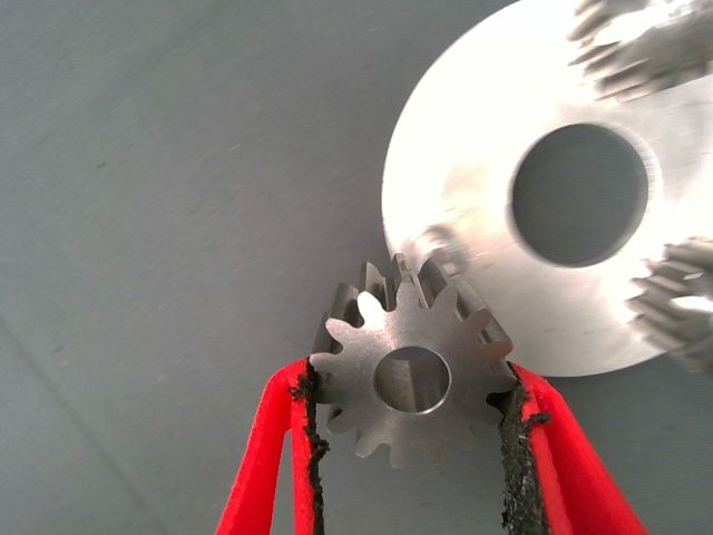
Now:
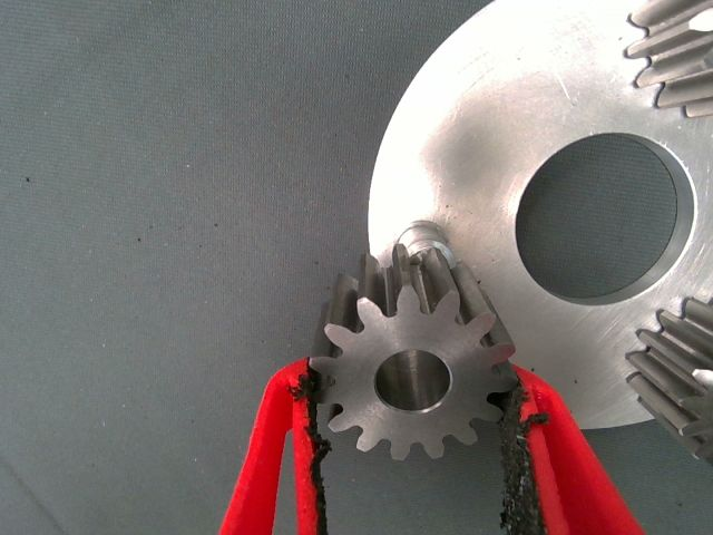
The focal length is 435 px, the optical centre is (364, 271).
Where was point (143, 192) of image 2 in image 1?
[194, 172]
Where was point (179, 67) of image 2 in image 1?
[226, 68]
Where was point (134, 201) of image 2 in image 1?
[187, 180]
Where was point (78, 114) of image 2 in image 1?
[143, 109]
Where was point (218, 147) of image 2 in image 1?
[257, 133]
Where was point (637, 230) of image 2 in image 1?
[612, 193]
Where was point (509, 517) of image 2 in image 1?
on the gripper
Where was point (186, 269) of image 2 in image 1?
[230, 236]
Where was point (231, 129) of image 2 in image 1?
[267, 118]
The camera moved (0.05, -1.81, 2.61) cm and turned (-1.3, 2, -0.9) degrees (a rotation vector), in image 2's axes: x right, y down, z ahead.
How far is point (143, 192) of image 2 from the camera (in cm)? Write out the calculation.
Match in image 1: (194, 172)
Lens distortion: small
With the camera's turn undone = (194, 172) rotated by (1.3, -2, 0.9) degrees = (177, 157)
Parallax in y = 157 - 192 = -35 px
Pixels from centre = 157 - 271 = -114 px
Depth = (focal length * move down - pixels from centre * move ahead) / parallax = (435 * (-1.81) - (-114) * 2.61) / (-35) = (-787.35 - (-297.54)) / (-35) = -489.81 / (-35) = 14.0 cm
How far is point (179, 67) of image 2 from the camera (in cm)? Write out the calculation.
Match in image 1: (226, 68)
Lens distortion: small
With the camera's turn undone = (226, 68) rotated by (1.3, -2, 0.9) degrees = (211, 51)
Parallax in x = 211 - 179 = 32 px
Pixels from centre = 211 - 364 = -153 px
Depth = (focal length * move right - pixels from centre * move ahead) / parallax = (435 * 0.05 - (-153) * 2.61) / 32 = (21.75 - (-399.33)) / 32 = 421.08 / 32 = 13.2 cm
